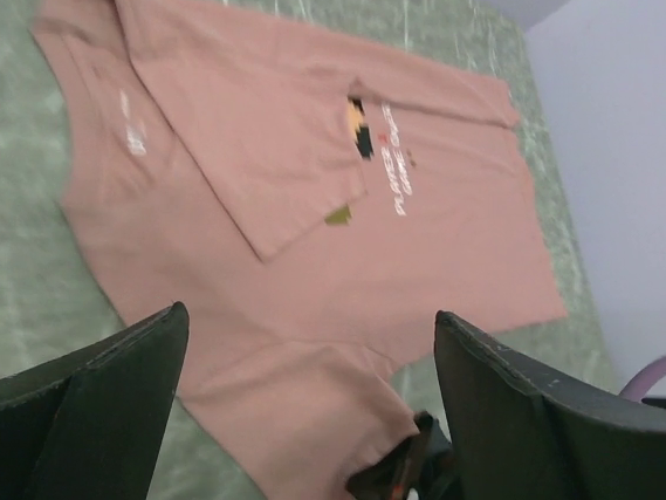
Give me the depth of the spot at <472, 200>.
Looks like 61.8 cm.
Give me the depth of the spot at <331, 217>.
Looks like 45.2 cm.
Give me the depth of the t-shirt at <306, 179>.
Looks like 44.0 cm.
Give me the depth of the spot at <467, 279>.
Looks like 56.7 cm.
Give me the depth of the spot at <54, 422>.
Looks like 7.6 cm.
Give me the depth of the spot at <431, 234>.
Looks like 54.4 cm.
